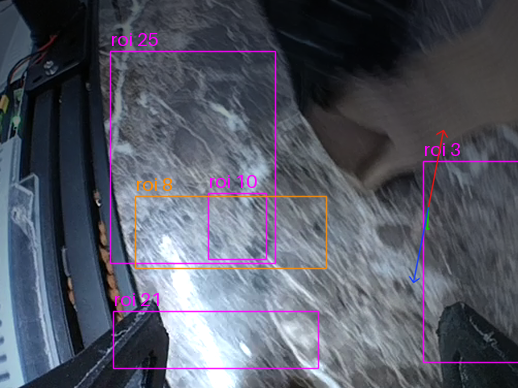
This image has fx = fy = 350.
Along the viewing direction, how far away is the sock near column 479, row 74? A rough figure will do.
approximately 222 millimeters
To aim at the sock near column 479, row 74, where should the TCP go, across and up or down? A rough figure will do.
right 121 millimeters, up 37 millimeters
